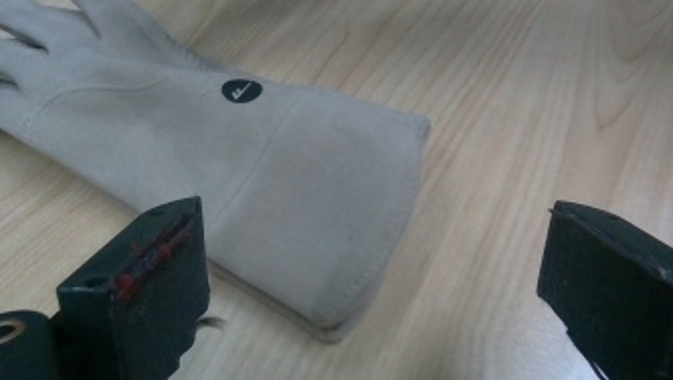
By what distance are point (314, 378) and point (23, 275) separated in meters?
0.122

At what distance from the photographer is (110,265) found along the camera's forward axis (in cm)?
6.7

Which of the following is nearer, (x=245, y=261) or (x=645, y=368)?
(x=645, y=368)

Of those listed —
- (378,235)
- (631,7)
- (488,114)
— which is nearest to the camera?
(378,235)

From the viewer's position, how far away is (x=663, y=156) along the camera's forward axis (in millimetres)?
171

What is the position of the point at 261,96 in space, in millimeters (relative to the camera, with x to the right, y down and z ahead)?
(-26, -33, 156)

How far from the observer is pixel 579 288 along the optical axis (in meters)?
0.086

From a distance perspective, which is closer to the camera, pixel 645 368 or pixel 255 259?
pixel 645 368

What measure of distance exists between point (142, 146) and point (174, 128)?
15 mm

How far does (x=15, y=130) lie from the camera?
178 mm

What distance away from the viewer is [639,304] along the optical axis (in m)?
0.072

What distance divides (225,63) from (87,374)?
192mm

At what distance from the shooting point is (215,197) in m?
0.150

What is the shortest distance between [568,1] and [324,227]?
0.643 ft

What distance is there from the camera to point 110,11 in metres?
0.193

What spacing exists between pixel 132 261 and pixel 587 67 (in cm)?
21.2

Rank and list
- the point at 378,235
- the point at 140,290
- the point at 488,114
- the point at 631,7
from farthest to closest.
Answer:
the point at 631,7, the point at 488,114, the point at 378,235, the point at 140,290

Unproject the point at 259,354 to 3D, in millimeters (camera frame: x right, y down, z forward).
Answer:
(-25, 54, 140)

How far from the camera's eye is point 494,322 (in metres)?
0.140

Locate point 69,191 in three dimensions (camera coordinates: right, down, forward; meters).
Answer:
(-0.117, 0.001, 0.190)

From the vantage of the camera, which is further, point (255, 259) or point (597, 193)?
point (597, 193)

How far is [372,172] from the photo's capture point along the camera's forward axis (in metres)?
0.137
